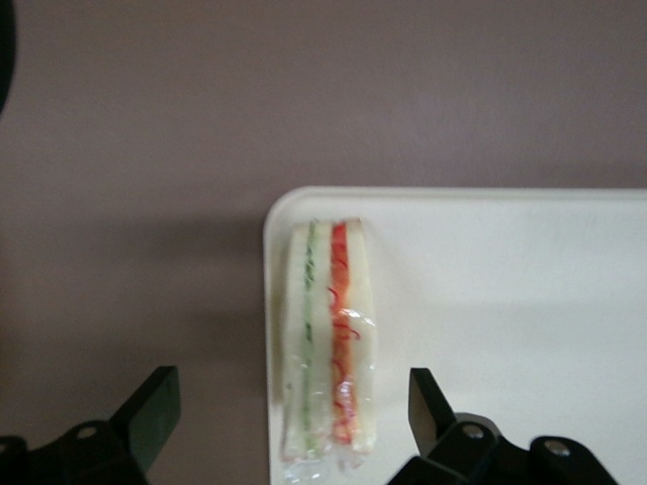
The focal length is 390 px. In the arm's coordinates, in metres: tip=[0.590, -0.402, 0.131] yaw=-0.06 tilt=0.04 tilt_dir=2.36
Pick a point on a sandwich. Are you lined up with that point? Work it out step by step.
Sandwich: pixel (328, 349)
Where the gripper would land: (306, 327)
Error right in the image ≈ 0.012 m
Error up in the image ≈ -0.010 m
Image right, in the arm's axes = (cos(yaw), sin(yaw)) = (cos(-0.06), sin(-0.06)) = (0.998, -0.060)
Image up, in the arm's axes = (-sin(yaw), cos(yaw)) = (0.060, 0.998)
Move = error right · image right + error up · image up = 0.012 · (0.998, -0.060) + (-0.010) · (0.060, 0.998) = (0.011, -0.011) m
Target = tip + move = (0.590, -0.402) + (0.011, -0.011) = (0.601, -0.413) m
Length of the move = √(0.011² + (-0.011)²) = 0.016 m
Lined up (within 0.02 m)? 0.016 < 0.02, so yes
